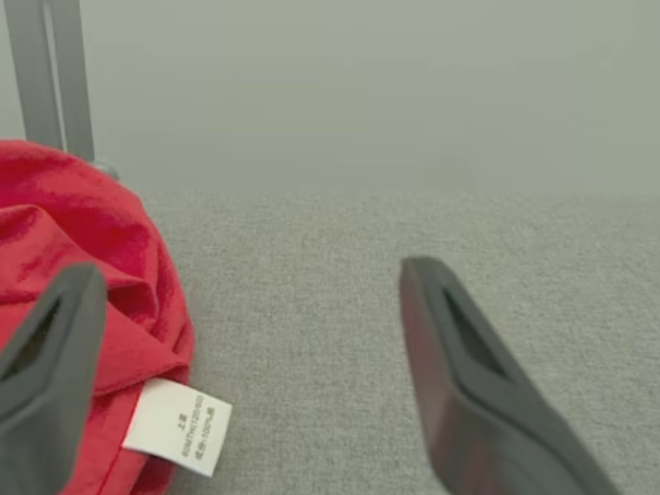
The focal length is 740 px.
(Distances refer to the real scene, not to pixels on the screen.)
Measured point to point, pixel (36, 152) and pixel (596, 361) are 0.251 metres apart.
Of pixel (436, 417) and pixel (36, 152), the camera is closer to pixel (436, 417).
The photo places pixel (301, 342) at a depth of 0.325 metres.
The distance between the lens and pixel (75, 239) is 0.289 metres.
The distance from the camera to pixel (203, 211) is 0.436 metres.
